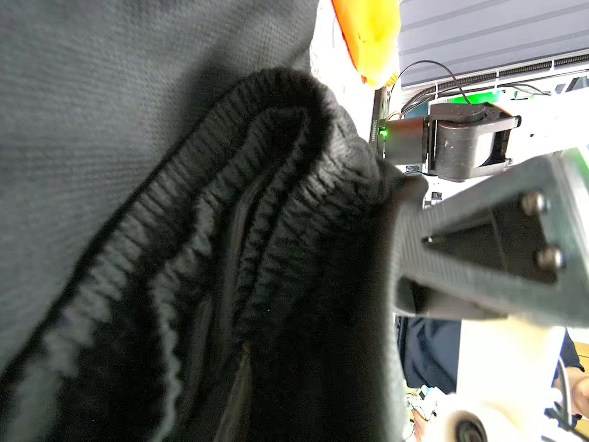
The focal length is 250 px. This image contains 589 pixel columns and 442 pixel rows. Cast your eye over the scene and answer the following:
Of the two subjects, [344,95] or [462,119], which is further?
[462,119]

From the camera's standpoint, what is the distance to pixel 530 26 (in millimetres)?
546

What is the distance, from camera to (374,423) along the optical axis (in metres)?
0.059

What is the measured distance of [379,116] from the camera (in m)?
0.364

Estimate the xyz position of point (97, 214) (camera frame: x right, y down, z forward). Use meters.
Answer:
(-0.050, -0.002, 0.061)

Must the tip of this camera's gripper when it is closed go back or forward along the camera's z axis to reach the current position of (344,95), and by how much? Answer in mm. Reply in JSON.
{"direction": "forward", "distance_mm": 150}

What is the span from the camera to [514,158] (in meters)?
0.282

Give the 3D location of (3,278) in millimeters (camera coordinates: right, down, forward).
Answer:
(-56, 10, 46)

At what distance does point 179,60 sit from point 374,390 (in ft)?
0.335

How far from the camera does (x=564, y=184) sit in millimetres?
87

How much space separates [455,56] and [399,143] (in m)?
0.463

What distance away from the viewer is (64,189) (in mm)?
53

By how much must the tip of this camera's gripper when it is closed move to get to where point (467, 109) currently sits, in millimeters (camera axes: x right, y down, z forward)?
(212, -176, 211)

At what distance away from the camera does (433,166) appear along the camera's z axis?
335 millimetres

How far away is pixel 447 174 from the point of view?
12.77 inches

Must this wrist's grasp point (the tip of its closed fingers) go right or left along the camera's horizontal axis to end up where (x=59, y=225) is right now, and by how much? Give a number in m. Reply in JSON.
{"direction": "left", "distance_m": 0.049}

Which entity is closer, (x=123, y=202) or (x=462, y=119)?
(x=123, y=202)

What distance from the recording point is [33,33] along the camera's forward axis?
4.5 cm

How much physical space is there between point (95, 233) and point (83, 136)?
2.2 centimetres

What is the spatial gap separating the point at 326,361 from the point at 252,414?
1.12 inches

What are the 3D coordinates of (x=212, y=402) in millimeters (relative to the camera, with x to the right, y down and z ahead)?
(-22, 47, 67)

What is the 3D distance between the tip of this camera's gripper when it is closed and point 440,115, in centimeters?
34.7

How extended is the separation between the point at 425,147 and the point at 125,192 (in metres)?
0.353

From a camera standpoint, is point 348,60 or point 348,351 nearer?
point 348,351

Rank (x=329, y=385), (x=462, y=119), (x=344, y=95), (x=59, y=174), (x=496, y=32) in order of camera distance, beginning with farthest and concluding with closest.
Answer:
(x=496, y=32) > (x=462, y=119) > (x=344, y=95) > (x=329, y=385) > (x=59, y=174)

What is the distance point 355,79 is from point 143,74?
264 mm

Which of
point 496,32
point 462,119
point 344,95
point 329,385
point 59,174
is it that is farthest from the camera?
point 496,32
